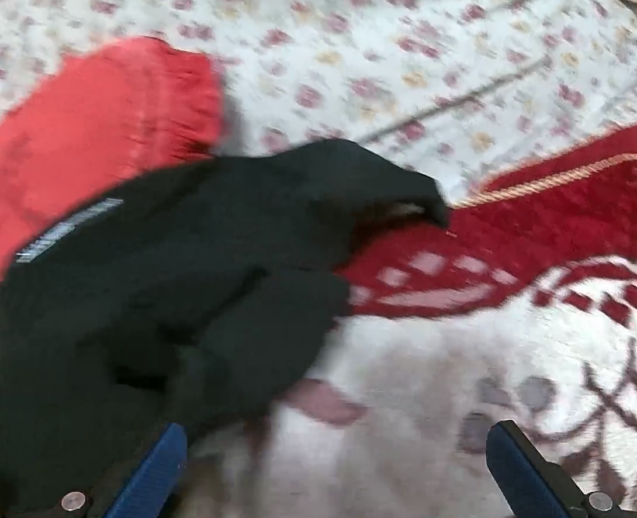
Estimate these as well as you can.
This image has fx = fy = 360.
The vector from the surface at 260,106 to the surface at 384,439 has a length of 36.1 cm.
The distance from the camera to the surface at 616,237 is 23.0 cm.
Of the surface at 332,211 and the surface at 280,115, the shallower in depth is the surface at 332,211.
The picture puts the surface at 99,65 at a depth of 30.1 cm.
The camera is separated from the surface at 384,439 by 16.1 cm.
The estimated distance from the surface at 616,237 to the surface at 332,211 is 24.6 cm.
Between the surface at 404,490 and the surface at 260,106, the lens is nearest to the surface at 404,490.
